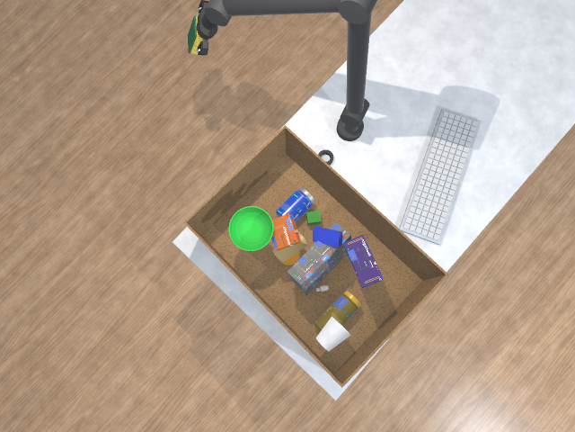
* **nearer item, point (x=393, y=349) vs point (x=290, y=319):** point (x=290, y=319)
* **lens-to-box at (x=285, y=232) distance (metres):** 1.26
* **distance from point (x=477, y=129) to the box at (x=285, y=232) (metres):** 0.74
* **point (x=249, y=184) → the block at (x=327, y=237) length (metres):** 0.33
